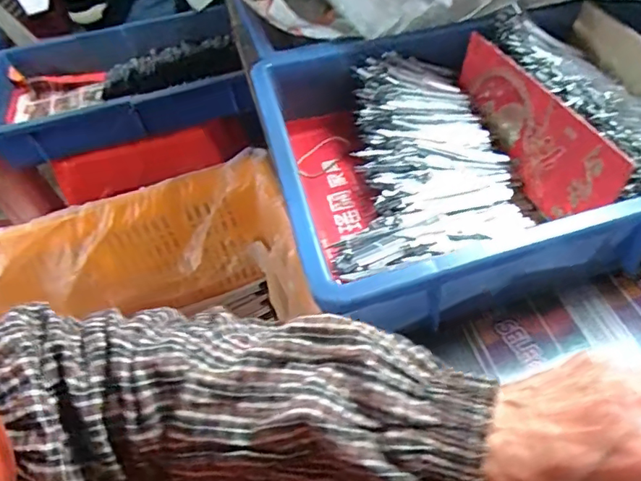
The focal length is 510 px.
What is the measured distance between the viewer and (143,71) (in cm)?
103.4

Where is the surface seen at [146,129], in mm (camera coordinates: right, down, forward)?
(-268, -173, 881)

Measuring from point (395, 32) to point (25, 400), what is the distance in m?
0.411

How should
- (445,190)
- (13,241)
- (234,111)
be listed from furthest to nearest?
(234,111)
(13,241)
(445,190)

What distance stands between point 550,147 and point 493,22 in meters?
0.164

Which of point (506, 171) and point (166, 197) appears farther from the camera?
point (166, 197)

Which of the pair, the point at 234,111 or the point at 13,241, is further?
the point at 234,111

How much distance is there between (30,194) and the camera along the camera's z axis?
3.176ft

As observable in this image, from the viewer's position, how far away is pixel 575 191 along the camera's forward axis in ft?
1.155

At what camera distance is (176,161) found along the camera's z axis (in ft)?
3.061

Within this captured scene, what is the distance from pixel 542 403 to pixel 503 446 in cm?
2.6

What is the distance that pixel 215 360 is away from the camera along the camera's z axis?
0.837 ft

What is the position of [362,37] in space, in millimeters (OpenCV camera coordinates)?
(43, -190, 493)

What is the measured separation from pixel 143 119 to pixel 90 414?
0.682 m

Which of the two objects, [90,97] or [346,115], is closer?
[346,115]

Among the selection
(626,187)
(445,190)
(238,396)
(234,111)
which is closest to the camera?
(238,396)

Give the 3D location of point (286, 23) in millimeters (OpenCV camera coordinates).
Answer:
(-27, -199, 496)

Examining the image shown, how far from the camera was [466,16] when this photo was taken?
0.478 meters

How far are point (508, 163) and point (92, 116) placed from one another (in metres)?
0.653

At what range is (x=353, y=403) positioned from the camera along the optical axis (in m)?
0.225

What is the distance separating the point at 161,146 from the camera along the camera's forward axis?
89.3 centimetres

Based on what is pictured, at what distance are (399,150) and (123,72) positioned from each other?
775 mm

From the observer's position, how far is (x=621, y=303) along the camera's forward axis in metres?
0.333
